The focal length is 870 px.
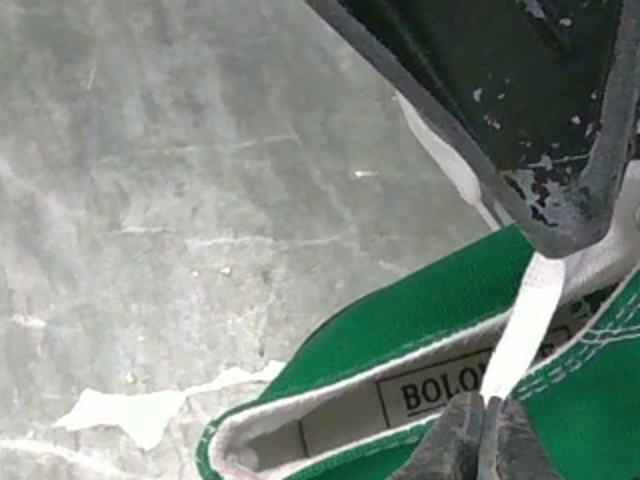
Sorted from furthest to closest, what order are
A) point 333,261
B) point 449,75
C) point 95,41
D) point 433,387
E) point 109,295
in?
point 95,41 → point 109,295 → point 333,261 → point 433,387 → point 449,75

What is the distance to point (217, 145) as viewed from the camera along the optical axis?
0.898ft

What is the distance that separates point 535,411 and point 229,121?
13.9 cm

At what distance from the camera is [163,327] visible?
0.267m

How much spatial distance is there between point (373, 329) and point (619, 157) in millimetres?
77

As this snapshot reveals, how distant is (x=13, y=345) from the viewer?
28.3 cm

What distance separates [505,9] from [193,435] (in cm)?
17.2

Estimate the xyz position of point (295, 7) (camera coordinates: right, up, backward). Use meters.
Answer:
(-0.006, 0.069, -0.275)

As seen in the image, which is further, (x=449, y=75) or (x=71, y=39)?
(x=71, y=39)

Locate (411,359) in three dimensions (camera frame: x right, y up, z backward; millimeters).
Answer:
(19, -24, -177)

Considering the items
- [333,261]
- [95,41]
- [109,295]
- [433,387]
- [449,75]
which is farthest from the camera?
[95,41]

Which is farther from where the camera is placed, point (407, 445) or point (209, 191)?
point (209, 191)

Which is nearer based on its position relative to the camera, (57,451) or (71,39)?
(57,451)

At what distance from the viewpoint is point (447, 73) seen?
13.2 cm

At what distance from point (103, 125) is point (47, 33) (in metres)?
0.038

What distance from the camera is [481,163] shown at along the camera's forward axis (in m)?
0.137

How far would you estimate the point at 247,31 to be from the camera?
27.9 centimetres

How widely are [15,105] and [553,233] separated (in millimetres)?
212

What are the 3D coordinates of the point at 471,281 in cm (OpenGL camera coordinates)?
(3.2, -0.9, -18.3)

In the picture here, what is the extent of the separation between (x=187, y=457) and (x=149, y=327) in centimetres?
4.0

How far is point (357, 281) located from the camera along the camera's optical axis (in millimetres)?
249

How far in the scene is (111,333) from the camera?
273 mm

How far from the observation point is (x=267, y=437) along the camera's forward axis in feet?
0.569
